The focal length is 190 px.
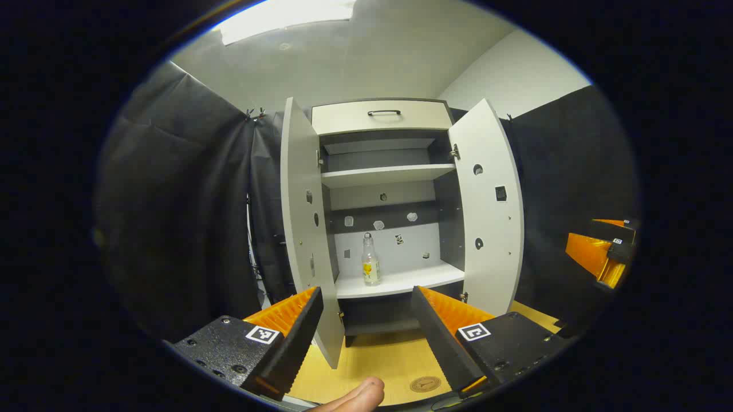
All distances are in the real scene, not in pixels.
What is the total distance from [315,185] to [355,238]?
388 mm

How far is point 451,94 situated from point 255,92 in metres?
2.489

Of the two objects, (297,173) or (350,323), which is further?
(350,323)

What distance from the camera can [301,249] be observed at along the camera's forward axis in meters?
0.315

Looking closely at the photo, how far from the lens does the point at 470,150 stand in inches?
17.23

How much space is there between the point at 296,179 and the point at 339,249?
0.515 meters

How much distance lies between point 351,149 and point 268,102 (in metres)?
2.049

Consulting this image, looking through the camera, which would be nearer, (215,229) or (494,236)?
(494,236)

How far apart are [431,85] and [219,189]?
8.427ft

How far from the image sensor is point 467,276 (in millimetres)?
505

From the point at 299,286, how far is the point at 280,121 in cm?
101.0

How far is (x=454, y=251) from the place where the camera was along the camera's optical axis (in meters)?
0.644

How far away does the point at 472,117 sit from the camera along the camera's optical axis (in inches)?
14.69

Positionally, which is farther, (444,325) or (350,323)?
(350,323)

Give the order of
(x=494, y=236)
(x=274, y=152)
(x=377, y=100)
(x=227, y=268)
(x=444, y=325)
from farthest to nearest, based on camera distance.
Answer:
(x=274, y=152) > (x=227, y=268) > (x=377, y=100) > (x=494, y=236) > (x=444, y=325)

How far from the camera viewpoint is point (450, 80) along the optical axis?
5.244 feet

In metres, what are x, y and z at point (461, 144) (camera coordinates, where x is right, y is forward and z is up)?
(0.295, 0.480, 0.231)

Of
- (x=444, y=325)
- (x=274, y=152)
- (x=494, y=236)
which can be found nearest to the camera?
(x=444, y=325)

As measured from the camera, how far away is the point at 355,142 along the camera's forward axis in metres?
0.651

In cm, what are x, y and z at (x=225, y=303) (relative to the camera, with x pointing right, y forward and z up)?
(-66.6, 56.1, -50.3)

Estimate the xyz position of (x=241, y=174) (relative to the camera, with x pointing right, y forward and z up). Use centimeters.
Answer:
(-62.9, 75.5, 20.5)

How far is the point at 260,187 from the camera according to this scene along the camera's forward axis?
2.725 feet

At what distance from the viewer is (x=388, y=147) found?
75.1cm
